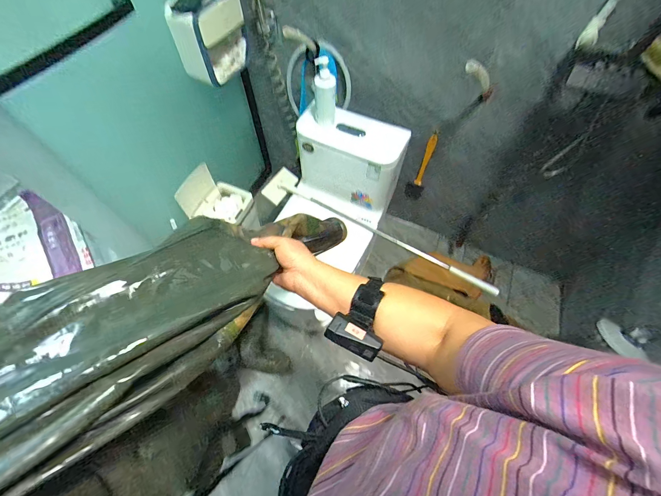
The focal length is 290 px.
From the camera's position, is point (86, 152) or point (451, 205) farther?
point (451, 205)

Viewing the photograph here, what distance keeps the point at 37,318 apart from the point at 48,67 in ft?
2.35

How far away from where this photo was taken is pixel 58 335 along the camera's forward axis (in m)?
0.32

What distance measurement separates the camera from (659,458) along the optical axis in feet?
0.43

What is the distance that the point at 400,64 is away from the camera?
1.07 metres

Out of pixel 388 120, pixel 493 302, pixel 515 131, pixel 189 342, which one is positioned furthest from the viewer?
pixel 493 302

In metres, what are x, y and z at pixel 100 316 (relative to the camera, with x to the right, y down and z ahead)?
(-0.267, 0.079, 0.340)

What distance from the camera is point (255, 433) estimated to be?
1.21 meters

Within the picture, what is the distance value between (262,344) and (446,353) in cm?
114.8

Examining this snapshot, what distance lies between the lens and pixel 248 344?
4.376ft

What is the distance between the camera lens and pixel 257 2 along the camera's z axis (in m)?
1.01

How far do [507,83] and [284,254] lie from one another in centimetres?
96.4

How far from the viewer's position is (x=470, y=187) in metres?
1.39

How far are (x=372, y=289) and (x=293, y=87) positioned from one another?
1.13 metres

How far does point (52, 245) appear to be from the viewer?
1658 mm

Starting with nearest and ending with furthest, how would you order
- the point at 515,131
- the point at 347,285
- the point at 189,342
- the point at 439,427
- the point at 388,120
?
1. the point at 439,427
2. the point at 189,342
3. the point at 347,285
4. the point at 515,131
5. the point at 388,120

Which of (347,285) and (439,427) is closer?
(439,427)

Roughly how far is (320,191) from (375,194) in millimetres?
252

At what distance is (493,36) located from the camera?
0.87 metres

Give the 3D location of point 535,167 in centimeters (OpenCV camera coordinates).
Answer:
(73.4, -28.8, 104.7)

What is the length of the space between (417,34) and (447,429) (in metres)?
1.16

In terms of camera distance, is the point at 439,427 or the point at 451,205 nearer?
the point at 439,427

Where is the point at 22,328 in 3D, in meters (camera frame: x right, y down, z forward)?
(-0.334, 0.087, 0.318)
